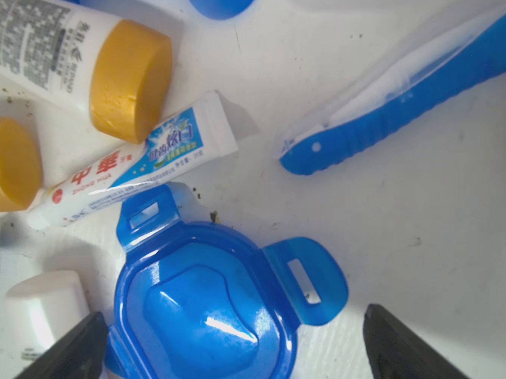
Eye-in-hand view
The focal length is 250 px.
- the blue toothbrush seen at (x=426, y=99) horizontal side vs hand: right
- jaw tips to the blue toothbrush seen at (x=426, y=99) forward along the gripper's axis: 0.024 meters
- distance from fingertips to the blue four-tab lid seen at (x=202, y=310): 0.018 meters
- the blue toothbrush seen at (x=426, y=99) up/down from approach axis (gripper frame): 0.073 meters up
